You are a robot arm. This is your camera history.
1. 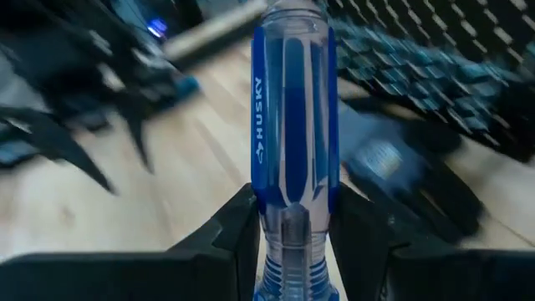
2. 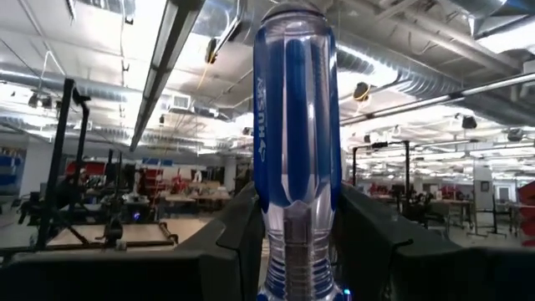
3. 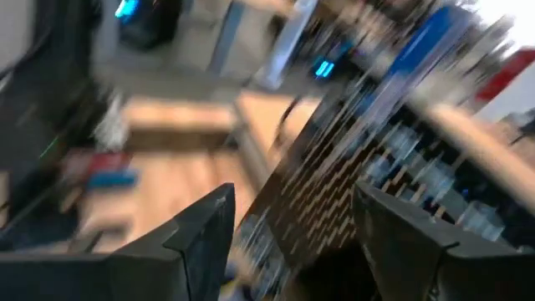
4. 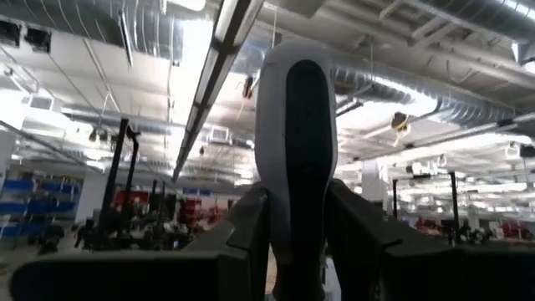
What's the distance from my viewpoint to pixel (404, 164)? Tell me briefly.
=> Close to 4938 mm.
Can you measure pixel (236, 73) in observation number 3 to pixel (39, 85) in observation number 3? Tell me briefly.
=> About 2374 mm.
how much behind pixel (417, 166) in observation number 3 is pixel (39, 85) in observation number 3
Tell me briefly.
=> About 50 mm.
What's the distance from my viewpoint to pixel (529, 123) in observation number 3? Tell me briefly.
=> Somewhere near 2316 mm.
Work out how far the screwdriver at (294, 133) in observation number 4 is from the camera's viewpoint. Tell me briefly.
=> About 88 mm from the camera.
